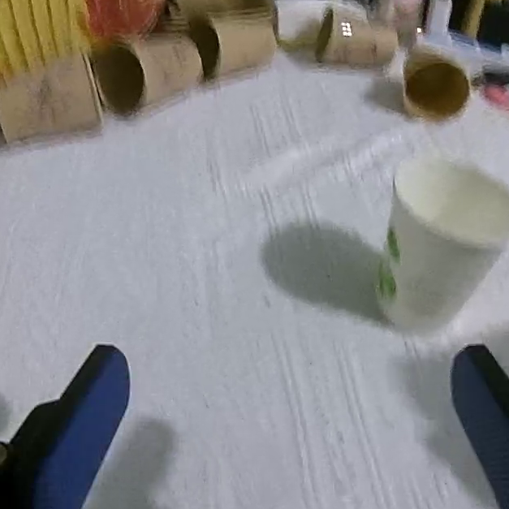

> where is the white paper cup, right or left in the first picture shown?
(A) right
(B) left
(A) right
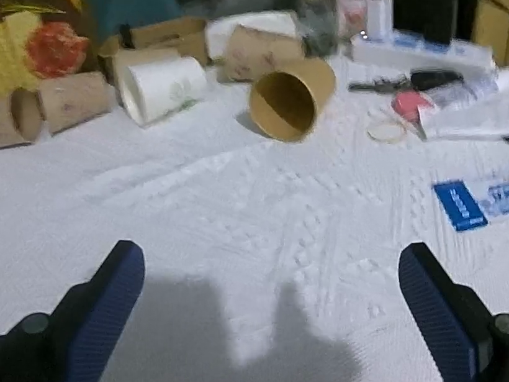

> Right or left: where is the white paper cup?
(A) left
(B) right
(A) left
